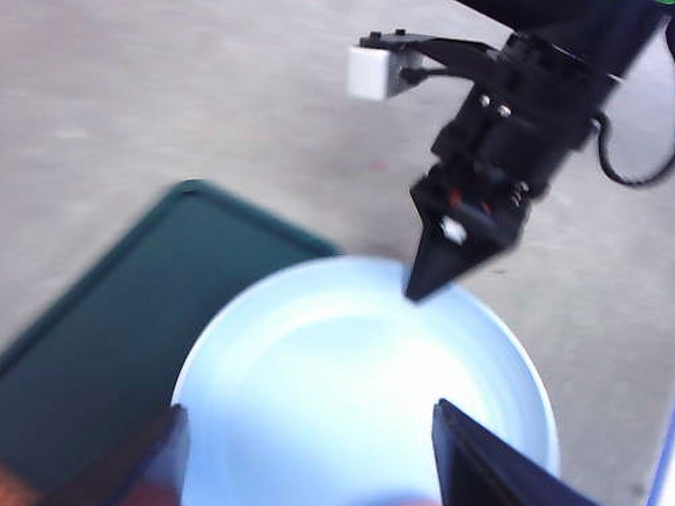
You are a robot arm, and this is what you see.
Question: ok so pixel [392, 354] and pixel [90, 92], which one is further away from the camera in this shot
Reply in plain English.
Answer: Pixel [90, 92] lies farther out.

Question: Estimate the camera's range to pixel [202, 427]. Reply in plain English.
Answer: 314mm from the camera.

Question: closer to camera: pixel [50, 475] or pixel [443, 49]? Reply in plain English.
Answer: The nearer one is pixel [443, 49].

Question: Where along the depth axis is pixel [103, 178], counting from the camera? Reply in plain English.
Answer: The camera is 513mm from pixel [103, 178].

Question: What is the direct line distance between pixel [399, 225] and pixel [50, 475]? Reply in plain English.
Answer: About 295mm.

